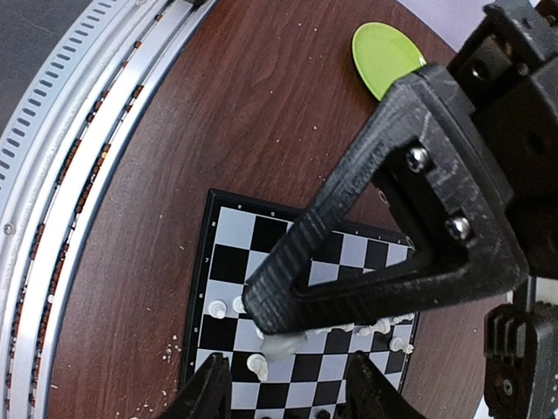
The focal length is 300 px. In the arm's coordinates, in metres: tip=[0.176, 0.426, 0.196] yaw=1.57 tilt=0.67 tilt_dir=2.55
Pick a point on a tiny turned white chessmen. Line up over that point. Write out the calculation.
Tiny turned white chessmen: pixel (218, 307)
Going straight down, the gripper lands at: (210, 294)
Error right in the image ~ 0.006 m
Error up in the image ~ -0.012 m
Image right, in the arm's axes = (cos(yaw), sin(yaw)) = (cos(1.57), sin(1.57)) = (0.001, 1.000)
Image up, in the arm's axes = (-sin(yaw), cos(yaw)) = (-1.000, 0.001)
Move = error right * image right + error up * image up = 0.006 * (0.001, 1.000) + (-0.012) * (-1.000, 0.001) = (0.012, 0.006) m
New position = tip + move = (0.176, 0.426) + (0.012, 0.006) = (0.188, 0.432) m
Length of the move = sqrt(0.012**2 + 0.006**2) = 0.013 m
Lined up already (within 0.02 m)? 0.013 < 0.02, so yes
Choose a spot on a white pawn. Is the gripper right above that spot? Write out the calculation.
White pawn: pixel (256, 362)
Going straight down, the gripper lands at: (210, 294)
Error right in the image ~ 0.040 m
Error up in the image ~ -0.069 m
Image right, in the arm's axes = (cos(yaw), sin(yaw)) = (cos(1.57), sin(1.57)) = (0.001, 1.000)
Image up, in the arm's axes = (-sin(yaw), cos(yaw)) = (-1.000, 0.001)
Move = error right * image right + error up * image up = 0.040 * (0.001, 1.000) + (-0.069) * (-1.000, 0.001) = (0.069, 0.040) m
New position = tip + move = (0.176, 0.426) + (0.069, 0.040) = (0.245, 0.466) m
Length of the move = sqrt(0.069**2 + 0.040**2) = 0.080 m
Lined up (within 0.02 m)? 0.080 >= 0.02, so no
